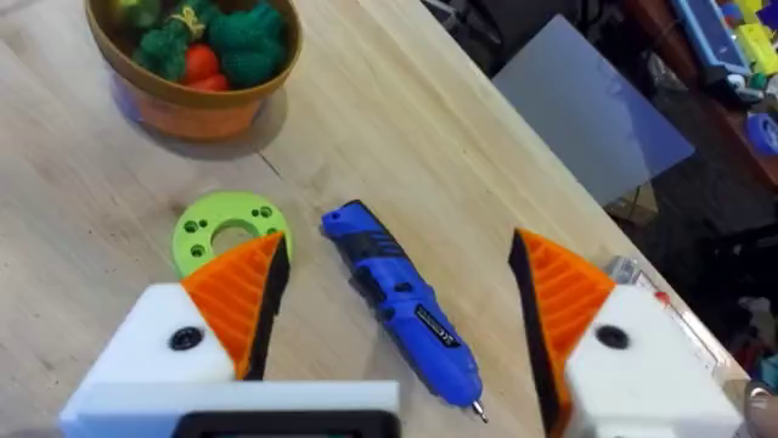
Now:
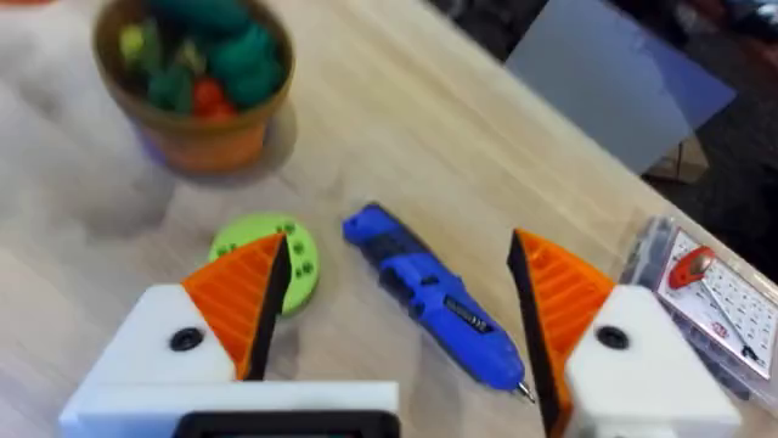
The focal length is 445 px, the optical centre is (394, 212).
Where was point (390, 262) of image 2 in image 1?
[366, 262]
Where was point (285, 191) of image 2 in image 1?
[265, 174]
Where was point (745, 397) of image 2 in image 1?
hidden
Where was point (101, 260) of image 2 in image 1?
[55, 218]
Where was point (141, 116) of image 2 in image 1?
[129, 69]
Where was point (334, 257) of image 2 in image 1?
[307, 247]
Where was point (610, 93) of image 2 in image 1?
[582, 129]
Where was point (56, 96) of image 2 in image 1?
[28, 31]
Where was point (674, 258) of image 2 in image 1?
hidden
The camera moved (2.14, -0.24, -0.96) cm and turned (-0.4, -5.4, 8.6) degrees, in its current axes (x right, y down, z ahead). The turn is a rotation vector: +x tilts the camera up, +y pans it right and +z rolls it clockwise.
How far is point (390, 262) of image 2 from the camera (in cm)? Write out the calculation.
Match in image 1: (366, 262)
Lens distortion: small
Corrected for the turn = (366, 262) rotated by (0.4, 5.4, -8.6) degrees = (415, 259)
Parallax in x = 415 − 390 = 25 px
Pixels from centre = 415 − 394 = 21 px
Depth = (focal length × move right − pixels from centre × move ahead) / parallax = (445 × 2.14 − 21 × (-0.96)) / 25 = (952.3 − (-20.16)) / 25 = 972.46 / 25 = 38.9 cm
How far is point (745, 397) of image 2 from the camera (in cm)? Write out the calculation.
Match in image 1: hidden, so can't triangulate
Depth by eye ≈ 49.1 cm
